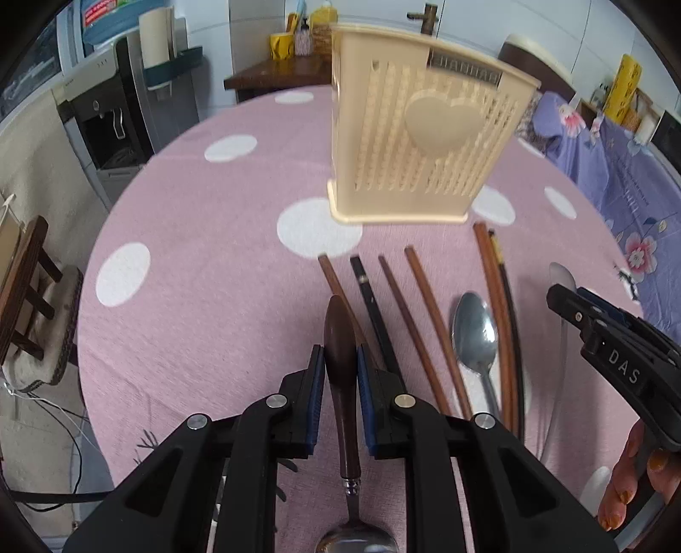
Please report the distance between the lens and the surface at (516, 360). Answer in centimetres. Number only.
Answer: 15.4
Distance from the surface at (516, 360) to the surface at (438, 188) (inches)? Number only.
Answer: 5.7
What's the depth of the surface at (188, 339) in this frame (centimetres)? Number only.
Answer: 15.2
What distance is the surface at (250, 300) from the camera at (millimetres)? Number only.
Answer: 171
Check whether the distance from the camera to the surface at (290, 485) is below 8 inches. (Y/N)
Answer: Y
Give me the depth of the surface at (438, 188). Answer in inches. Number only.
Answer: 7.4
